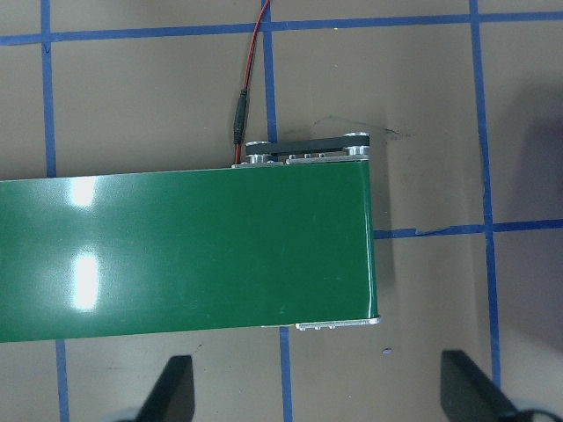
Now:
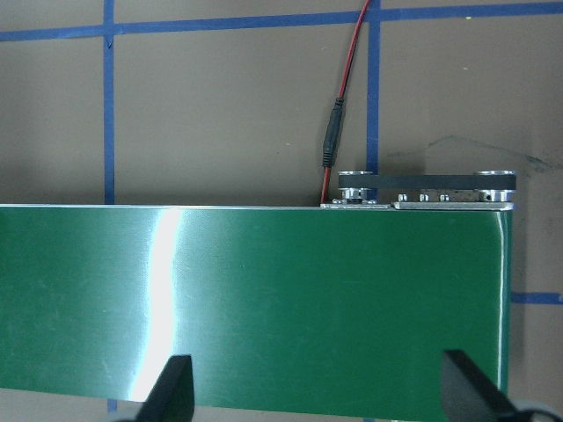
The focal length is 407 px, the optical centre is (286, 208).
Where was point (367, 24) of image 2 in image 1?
[261, 33]
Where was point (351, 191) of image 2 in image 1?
[256, 156]
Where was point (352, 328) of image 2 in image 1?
[261, 257]
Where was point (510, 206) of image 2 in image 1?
[367, 157]
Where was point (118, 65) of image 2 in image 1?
[55, 67]
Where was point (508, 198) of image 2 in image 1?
[364, 151]
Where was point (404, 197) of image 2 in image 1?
[293, 156]
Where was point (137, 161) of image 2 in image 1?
[76, 146]
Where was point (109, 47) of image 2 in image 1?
[47, 52]
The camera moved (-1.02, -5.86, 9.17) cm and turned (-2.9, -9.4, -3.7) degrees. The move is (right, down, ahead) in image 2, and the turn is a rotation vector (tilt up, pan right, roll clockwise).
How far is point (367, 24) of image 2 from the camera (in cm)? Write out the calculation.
In image 1: (261, 33)
Lens distortion: small
Without the rotation = (261, 33) rotated by (2.9, 9.4, 3.7) degrees = (341, 8)
Shift in x = 341 − 367 = -26 px
Pixels from centre = 341 − 286 = 55 px
Depth = (focal length × move right − pixels from centre × move ahead) / shift = (407 × (-1.02) − 55 × 9.17) / (-26) = (-415.14 − 504.35) / (-26) = -919.49 / (-26) = 35.4 cm
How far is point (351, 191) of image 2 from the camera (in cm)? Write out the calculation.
In image 1: (256, 156)
Lens distortion: small
Without the rotation = (256, 156) rotated by (2.9, 9.4, 3.7) degrees = (327, 135)
Shift in y = 135 − 191 = -56 px
Pixels from centre = 135 − 208 = -73 px
Depth = (focal length × move down − pixels from centre × move ahead) / shift = (407 × (-5.86) − (-73) × 9.17) / (-56) = (-2385.02 − (-669.41)) / (-56) = -1715.61 / (-56) = 30.6 cm
